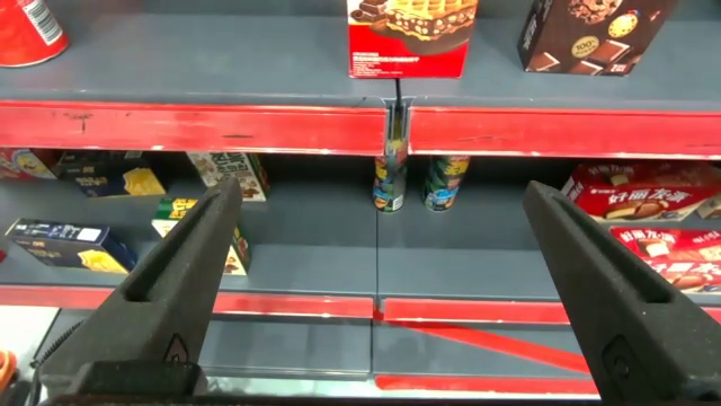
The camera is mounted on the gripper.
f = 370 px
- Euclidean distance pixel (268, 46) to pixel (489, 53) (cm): 20.9
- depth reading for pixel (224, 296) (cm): 61.2
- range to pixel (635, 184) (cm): 61.1
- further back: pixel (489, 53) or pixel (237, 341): pixel (237, 341)
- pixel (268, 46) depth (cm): 34.1
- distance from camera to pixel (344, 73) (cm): 31.9
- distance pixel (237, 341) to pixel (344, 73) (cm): 80.6
